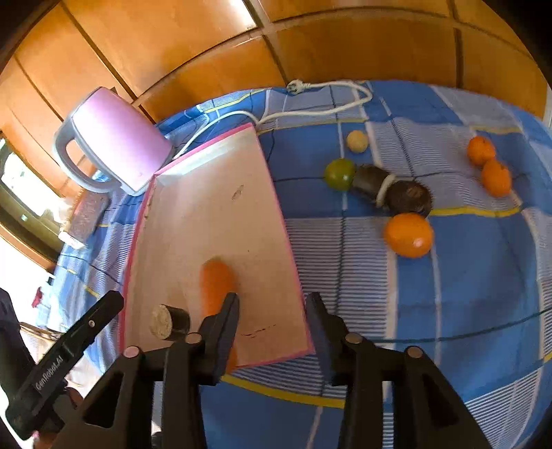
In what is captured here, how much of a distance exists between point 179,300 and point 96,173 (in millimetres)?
863

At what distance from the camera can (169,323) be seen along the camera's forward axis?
0.504 ft

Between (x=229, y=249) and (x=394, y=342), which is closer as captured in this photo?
(x=394, y=342)

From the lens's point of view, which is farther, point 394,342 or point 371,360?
point 394,342

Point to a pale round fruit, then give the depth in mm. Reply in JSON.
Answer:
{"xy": [357, 142], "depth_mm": 206}

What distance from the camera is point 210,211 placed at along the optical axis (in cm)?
24.4

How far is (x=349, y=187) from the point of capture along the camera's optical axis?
181mm

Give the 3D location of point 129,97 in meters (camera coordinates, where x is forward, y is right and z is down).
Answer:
(0.381, -0.386, -0.392)

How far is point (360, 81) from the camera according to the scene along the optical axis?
293 mm

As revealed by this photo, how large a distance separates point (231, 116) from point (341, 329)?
0.43 metres

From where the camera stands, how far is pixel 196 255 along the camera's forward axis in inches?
8.50

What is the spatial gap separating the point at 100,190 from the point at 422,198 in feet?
1.58

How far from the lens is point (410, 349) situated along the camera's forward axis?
0.213 ft

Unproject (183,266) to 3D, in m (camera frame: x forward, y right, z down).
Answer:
(0.215, -0.096, 0.028)

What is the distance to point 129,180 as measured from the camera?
13.33 inches

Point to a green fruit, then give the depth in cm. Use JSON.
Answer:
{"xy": [339, 174], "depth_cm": 17.9}

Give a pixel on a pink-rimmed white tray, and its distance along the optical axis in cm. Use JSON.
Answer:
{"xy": [193, 221], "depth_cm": 24.7}

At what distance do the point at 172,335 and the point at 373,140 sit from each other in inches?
11.66

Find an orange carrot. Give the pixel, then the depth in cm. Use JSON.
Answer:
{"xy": [215, 279], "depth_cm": 16.9}

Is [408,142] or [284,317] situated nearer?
[284,317]

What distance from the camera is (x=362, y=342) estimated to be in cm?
7.4
